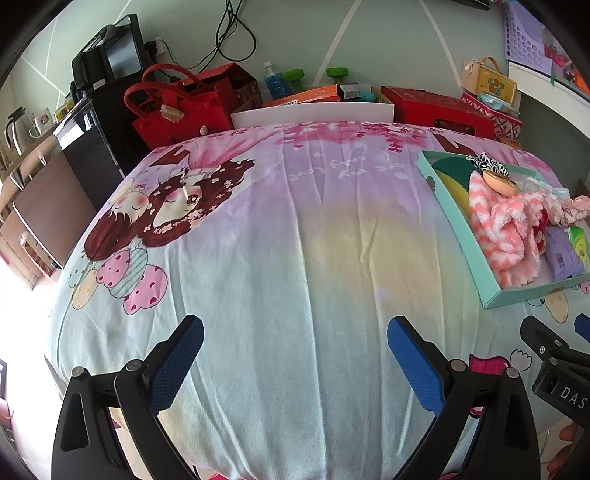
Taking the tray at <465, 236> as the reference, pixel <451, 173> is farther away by 1.8 inches.
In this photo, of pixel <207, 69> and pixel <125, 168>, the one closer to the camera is pixel <125, 168>.
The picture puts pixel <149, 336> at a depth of 6.7 inches.
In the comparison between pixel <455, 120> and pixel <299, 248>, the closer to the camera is pixel <299, 248>.
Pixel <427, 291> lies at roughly 6.5 inches from the camera.
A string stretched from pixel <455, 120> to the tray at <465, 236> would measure 20.6 inches.
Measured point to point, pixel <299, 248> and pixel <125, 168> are 25.5 inches apart.
